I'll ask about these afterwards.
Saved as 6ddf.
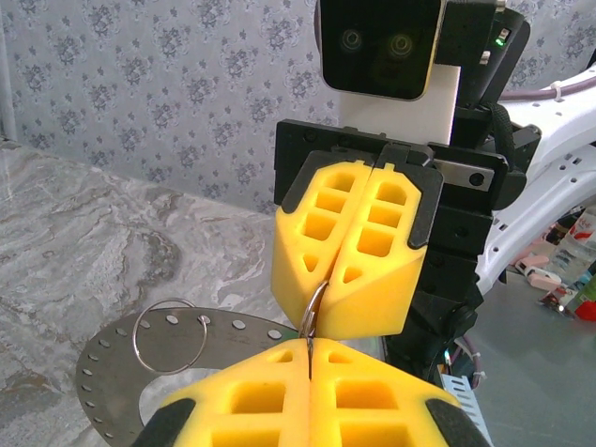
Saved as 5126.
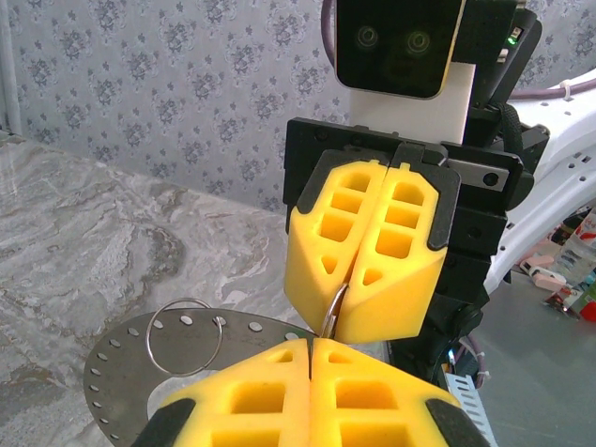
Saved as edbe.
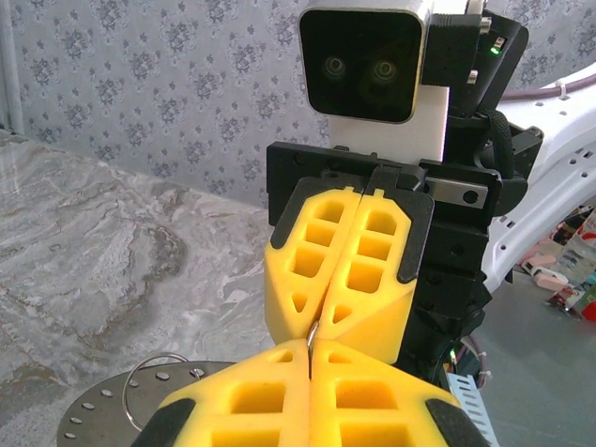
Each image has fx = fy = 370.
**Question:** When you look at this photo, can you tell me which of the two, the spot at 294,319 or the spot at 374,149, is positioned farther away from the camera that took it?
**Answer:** The spot at 374,149.

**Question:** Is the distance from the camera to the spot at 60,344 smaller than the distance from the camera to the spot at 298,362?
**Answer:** No.

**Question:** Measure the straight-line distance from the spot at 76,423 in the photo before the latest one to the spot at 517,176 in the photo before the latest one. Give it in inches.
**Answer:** 14.7 inches.

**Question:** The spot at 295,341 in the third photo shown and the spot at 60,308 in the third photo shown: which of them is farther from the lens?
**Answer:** The spot at 60,308 in the third photo shown.

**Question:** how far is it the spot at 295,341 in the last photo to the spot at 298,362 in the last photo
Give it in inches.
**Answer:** 0.4 inches.

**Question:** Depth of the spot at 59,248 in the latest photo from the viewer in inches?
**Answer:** 18.2 inches.

